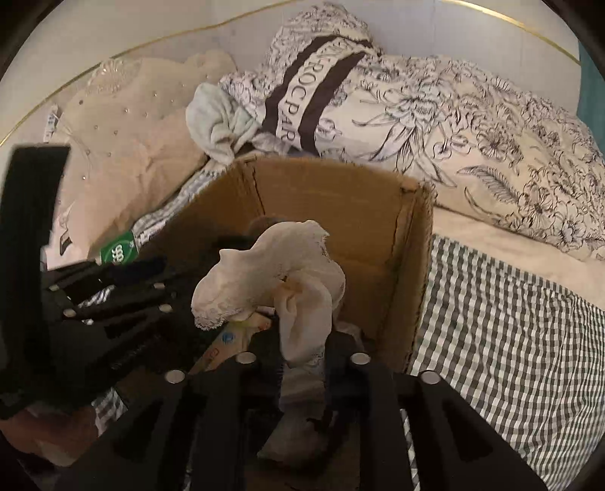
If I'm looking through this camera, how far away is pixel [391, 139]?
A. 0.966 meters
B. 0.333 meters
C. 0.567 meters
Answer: B. 0.333 meters
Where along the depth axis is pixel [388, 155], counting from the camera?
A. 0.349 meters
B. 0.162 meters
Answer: A. 0.349 meters
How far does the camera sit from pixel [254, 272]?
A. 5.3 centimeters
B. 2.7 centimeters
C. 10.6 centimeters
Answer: C. 10.6 centimeters
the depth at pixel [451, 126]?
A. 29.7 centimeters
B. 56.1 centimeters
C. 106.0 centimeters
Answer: A. 29.7 centimeters
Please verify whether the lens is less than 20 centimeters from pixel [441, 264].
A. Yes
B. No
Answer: B. No
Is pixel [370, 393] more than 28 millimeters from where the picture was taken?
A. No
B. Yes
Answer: B. Yes
